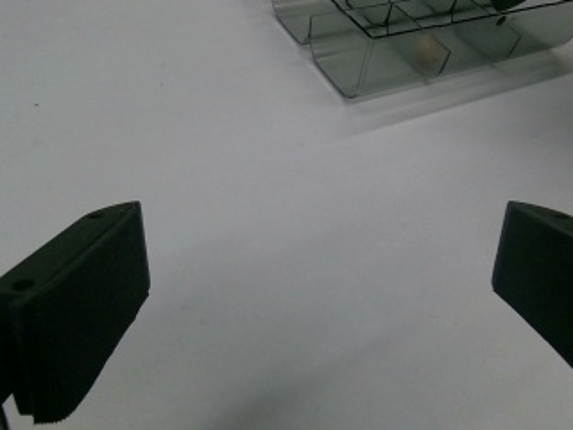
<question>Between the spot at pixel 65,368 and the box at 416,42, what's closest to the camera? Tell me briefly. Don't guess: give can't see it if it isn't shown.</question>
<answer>It's the spot at pixel 65,368.</answer>
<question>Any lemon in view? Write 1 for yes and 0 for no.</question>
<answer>0</answer>
